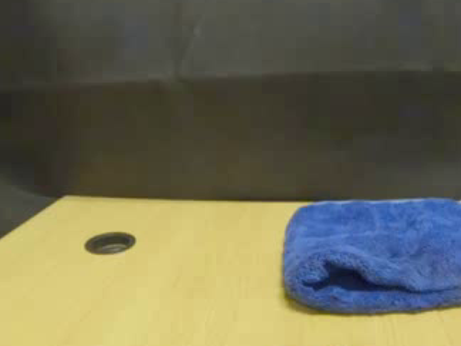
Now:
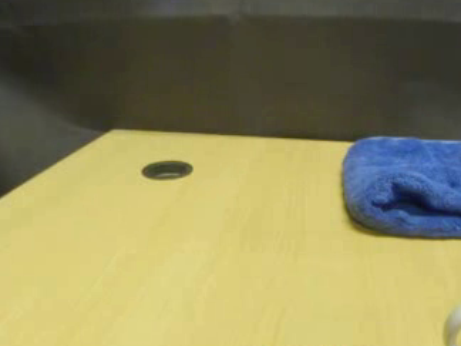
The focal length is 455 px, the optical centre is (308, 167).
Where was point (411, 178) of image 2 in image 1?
[345, 255]
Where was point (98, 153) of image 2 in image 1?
[50, 221]
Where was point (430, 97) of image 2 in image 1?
[380, 150]
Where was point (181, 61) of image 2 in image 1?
[123, 126]
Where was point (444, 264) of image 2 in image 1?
[381, 341]
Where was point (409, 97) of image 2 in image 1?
[358, 152]
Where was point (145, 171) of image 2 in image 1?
[90, 244]
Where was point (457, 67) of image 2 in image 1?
[407, 117]
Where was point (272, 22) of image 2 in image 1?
[210, 81]
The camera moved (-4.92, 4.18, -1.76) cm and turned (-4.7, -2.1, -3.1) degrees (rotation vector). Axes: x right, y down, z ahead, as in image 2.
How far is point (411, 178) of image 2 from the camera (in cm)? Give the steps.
Same point in image 1: (345, 255)
Lens distortion: too large to triangulate
Depth by eye ≈ 39.8 cm
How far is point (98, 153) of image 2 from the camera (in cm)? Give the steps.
Same point in image 1: (50, 221)
Lens distortion: too large to triangulate
Depth by eye ≈ 57.7 cm
